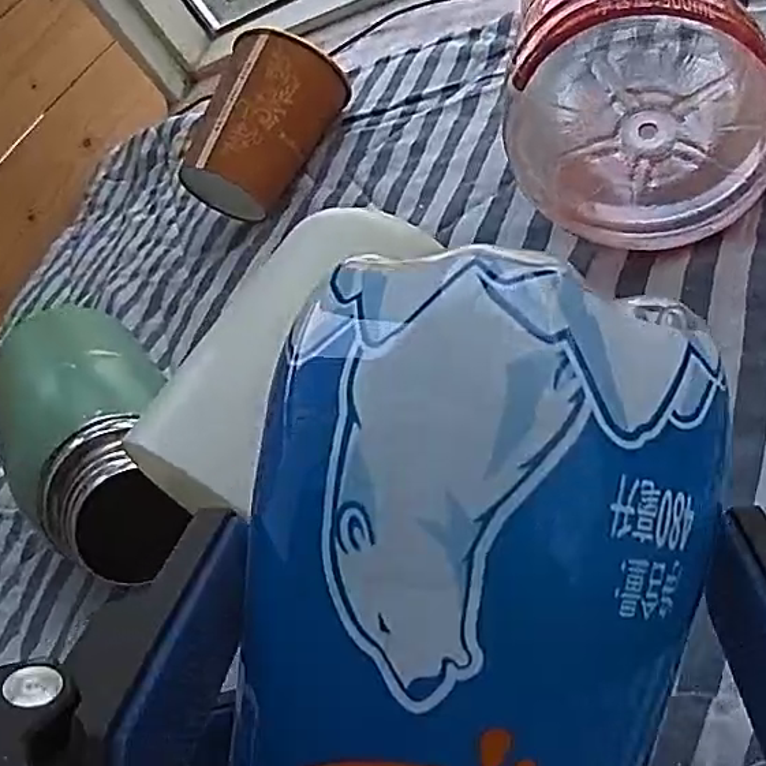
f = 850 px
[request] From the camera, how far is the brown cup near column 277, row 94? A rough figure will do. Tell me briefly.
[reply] It's 43 centimeters away.
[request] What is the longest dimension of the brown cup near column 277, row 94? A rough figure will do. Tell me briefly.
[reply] 10 centimeters, roughly.
